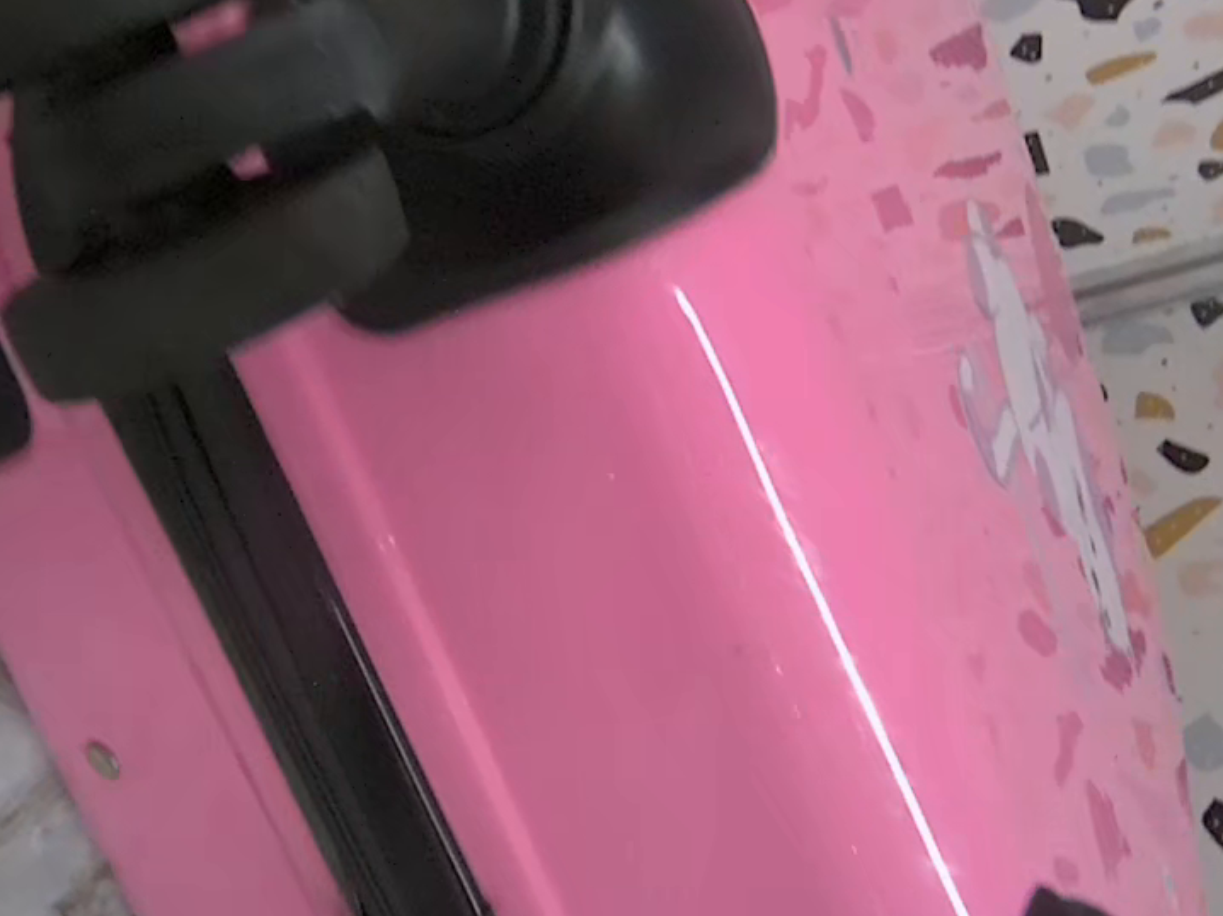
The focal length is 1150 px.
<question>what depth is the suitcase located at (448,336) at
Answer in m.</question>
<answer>~0.196 meters</answer>
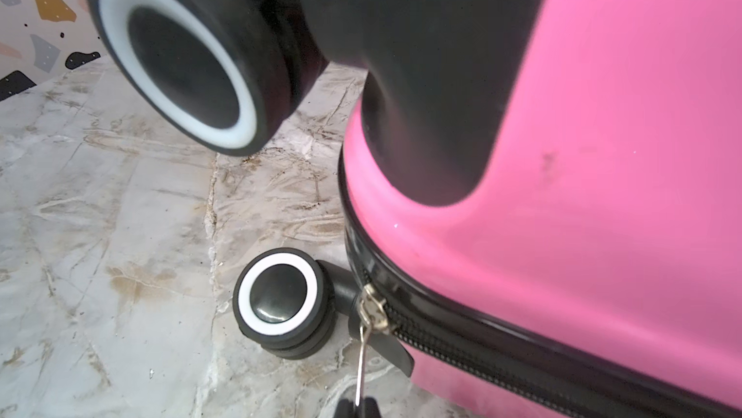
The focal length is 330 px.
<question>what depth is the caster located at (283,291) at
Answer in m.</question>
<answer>~0.193 meters</answer>
